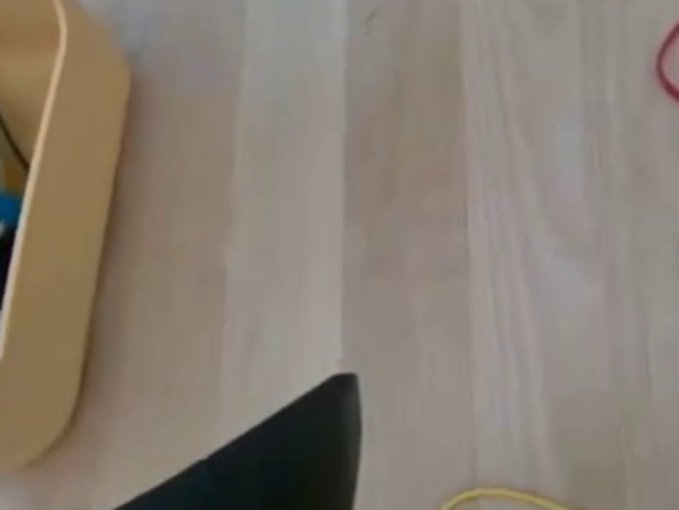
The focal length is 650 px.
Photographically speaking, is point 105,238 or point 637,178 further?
point 105,238

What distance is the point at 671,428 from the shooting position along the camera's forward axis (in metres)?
0.188

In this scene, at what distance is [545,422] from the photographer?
0.663 feet

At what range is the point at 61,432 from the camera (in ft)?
0.827

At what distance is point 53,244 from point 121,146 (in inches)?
2.64

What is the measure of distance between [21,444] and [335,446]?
0.603ft

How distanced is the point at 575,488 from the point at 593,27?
0.168m

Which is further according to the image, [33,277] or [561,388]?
[33,277]

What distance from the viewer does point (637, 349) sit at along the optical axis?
0.198m

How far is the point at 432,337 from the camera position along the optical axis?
0.734 ft

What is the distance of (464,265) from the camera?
0.227 m

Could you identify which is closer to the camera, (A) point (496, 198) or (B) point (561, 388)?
(B) point (561, 388)

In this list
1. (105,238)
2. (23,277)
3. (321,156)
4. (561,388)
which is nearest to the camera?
(561,388)

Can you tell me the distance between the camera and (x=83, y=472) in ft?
0.830

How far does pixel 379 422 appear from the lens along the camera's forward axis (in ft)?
0.725

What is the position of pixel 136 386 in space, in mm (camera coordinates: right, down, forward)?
(-73, 49, 257)

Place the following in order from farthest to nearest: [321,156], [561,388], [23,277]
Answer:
[321,156]
[23,277]
[561,388]

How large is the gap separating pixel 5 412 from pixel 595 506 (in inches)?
7.32

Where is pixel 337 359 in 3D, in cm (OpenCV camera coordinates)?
(0.0, 3.7, 23.3)

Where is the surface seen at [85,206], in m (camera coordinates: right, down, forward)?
(-0.090, -0.017, 0.258)

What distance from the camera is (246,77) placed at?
0.930 feet

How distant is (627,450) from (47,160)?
8.37 inches

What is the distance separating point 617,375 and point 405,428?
7.2 centimetres
